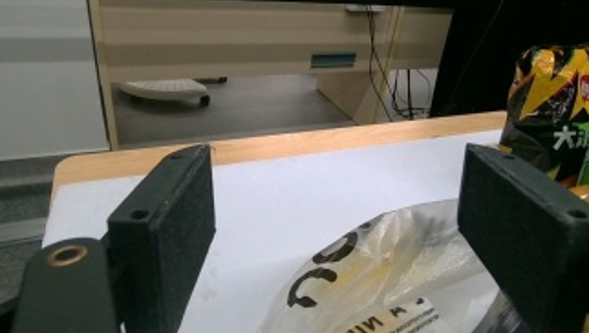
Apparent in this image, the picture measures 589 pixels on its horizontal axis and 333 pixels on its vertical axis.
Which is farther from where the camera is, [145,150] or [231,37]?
[231,37]

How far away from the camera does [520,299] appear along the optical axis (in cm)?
8.1

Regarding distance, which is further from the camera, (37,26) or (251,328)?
(37,26)

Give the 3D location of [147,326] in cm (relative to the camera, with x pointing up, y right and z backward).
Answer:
(-2.9, -2.6, -7.2)

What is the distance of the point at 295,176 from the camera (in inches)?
18.53

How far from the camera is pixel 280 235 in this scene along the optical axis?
1.264 ft

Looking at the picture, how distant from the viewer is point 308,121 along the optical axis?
194.7cm

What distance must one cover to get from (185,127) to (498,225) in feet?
5.783

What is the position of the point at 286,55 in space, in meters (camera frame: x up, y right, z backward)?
(0.440, -0.033, -1.553)

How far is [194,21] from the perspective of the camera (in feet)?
4.388

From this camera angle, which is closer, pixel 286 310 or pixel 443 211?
pixel 286 310

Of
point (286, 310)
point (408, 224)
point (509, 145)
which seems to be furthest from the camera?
point (509, 145)

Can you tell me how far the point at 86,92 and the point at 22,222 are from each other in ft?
1.452

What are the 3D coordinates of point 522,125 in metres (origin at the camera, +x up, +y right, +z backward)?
(0.040, 0.219, -0.377)

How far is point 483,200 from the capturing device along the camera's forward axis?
0.304 ft

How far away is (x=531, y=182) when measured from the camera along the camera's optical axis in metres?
0.081

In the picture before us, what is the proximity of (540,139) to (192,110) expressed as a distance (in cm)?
169.9

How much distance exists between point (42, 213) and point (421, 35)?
1.618 metres

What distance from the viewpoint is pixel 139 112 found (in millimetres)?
1819

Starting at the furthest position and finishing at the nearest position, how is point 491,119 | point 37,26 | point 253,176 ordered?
point 37,26 > point 491,119 > point 253,176

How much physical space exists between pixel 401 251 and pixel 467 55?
5.102 feet

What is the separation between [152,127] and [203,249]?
175.1 centimetres

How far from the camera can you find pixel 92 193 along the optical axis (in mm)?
402
